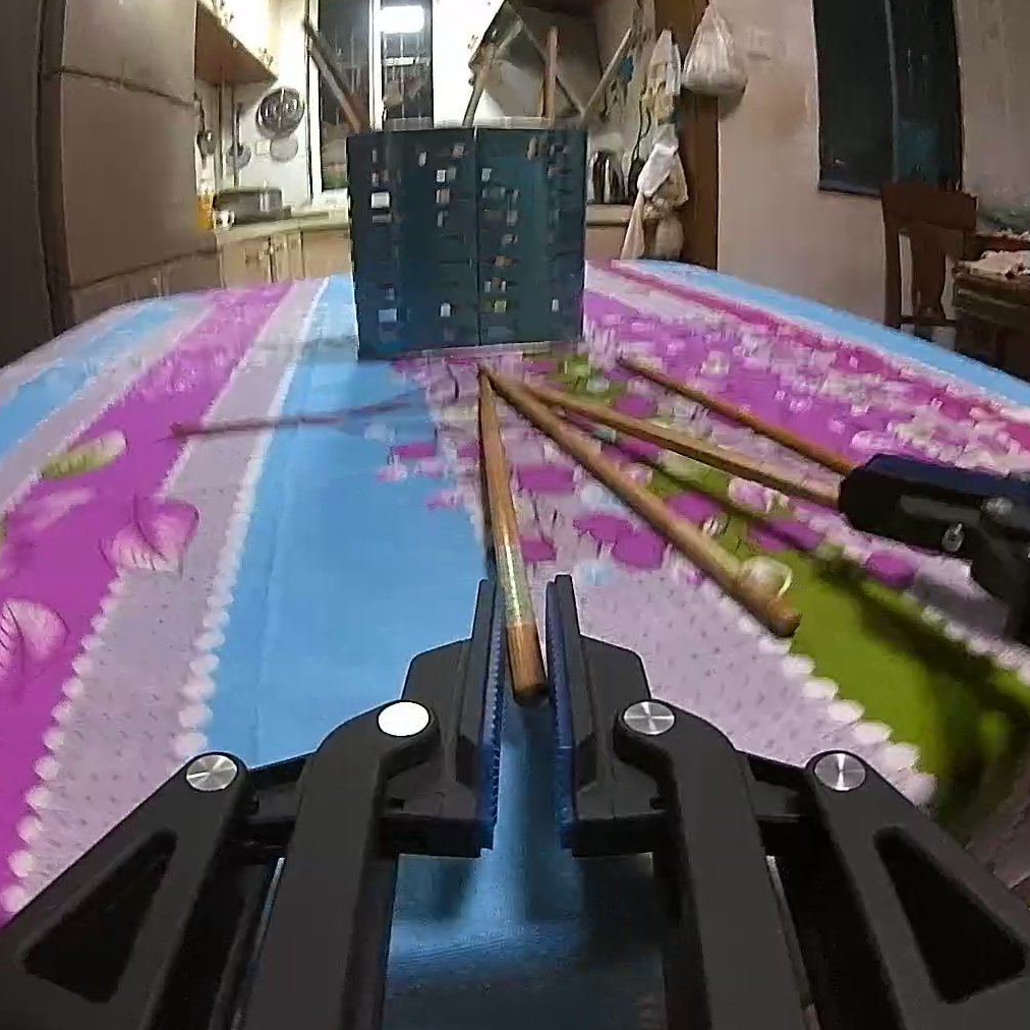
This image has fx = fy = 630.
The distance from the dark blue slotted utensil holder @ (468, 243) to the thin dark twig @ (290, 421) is 15.0 cm.
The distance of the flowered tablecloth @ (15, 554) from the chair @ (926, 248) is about 224.9 cm.
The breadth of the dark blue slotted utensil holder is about 14.3 cm.
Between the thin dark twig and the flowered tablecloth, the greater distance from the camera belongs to the thin dark twig.
